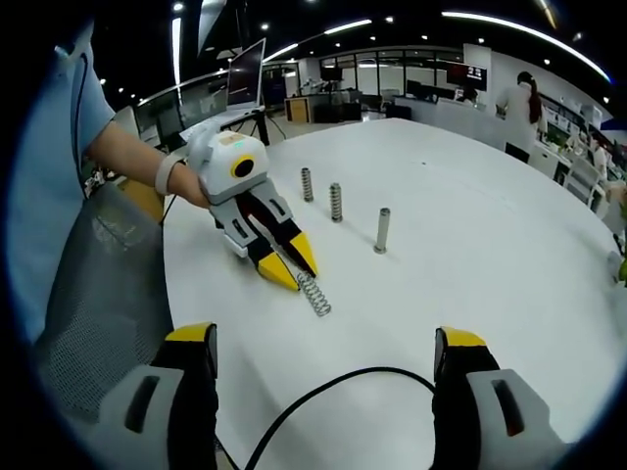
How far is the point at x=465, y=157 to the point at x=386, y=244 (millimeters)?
523 millimeters
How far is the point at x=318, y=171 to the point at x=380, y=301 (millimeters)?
331 millimeters
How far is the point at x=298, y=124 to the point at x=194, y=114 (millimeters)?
2939 millimeters
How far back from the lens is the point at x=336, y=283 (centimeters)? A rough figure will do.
22 centimeters
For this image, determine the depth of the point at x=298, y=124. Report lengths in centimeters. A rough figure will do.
443 centimeters
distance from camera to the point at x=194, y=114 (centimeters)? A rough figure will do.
405 centimeters
